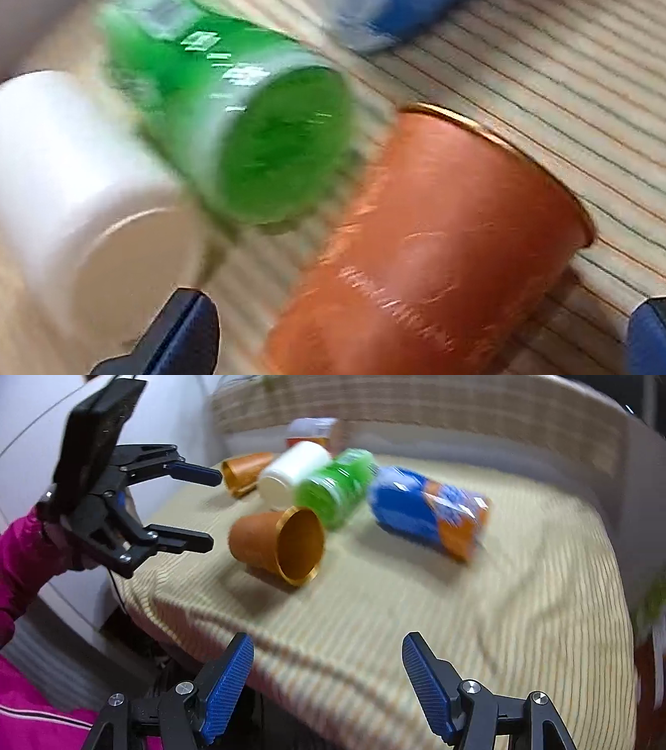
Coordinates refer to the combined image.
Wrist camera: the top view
### The green cup at x=232, y=96 and the large orange cup at x=429, y=278: which is further from the camera?
Comparing the large orange cup at x=429, y=278 and the green cup at x=232, y=96, the more distant object is the green cup.

### how far is the white cup at x=71, y=187 from the green cup at x=232, y=96 in real life
The real-world distance between the green cup at x=232, y=96 and the white cup at x=71, y=187 is approximately 2.5 inches.

### need width of the green cup at x=232, y=96
To grasp the green cup at x=232, y=96, the gripper must open about 2.3 inches.

### Quick one: depth of the white cup at x=71, y=187?
Along the camera's viewing axis, the white cup at x=71, y=187 is 7.2 inches out.

